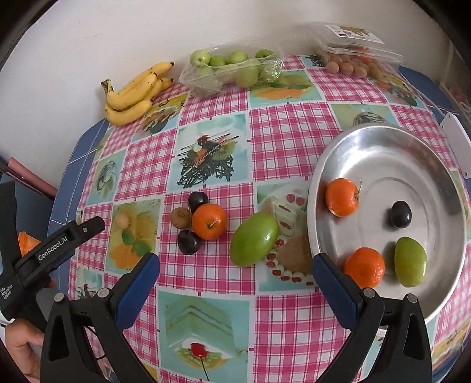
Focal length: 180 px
Q: Which is nearer the left edge of the frame, the green fruit @ <254, 238> or the kiwi @ <180, 216>?
A: the kiwi
Q: In image pixel coordinates, with x growing rightward, does the kiwi @ <180, 216> have a larger x value than the green fruit @ <254, 238>?
A: no
